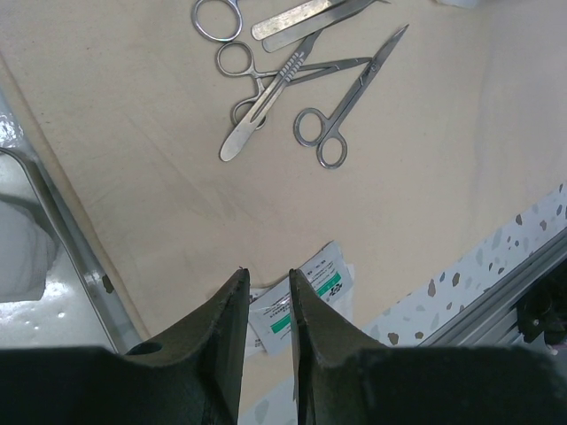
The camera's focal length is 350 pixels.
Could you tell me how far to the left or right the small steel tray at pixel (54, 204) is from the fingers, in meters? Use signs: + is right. -0.12
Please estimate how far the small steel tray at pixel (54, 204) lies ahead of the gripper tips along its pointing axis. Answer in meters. 0.05
